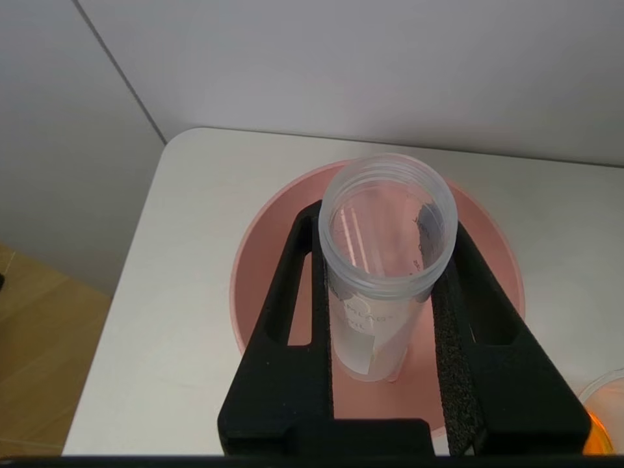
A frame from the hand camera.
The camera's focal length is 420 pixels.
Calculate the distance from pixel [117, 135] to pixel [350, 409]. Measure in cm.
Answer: About 29.9 centimeters
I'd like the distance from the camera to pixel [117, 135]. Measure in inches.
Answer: About 14.7 inches
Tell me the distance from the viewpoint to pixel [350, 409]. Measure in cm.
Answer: About 23.4 centimeters
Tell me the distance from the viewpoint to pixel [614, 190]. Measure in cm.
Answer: About 30.7 centimeters
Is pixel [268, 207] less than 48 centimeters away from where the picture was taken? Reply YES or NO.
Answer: YES
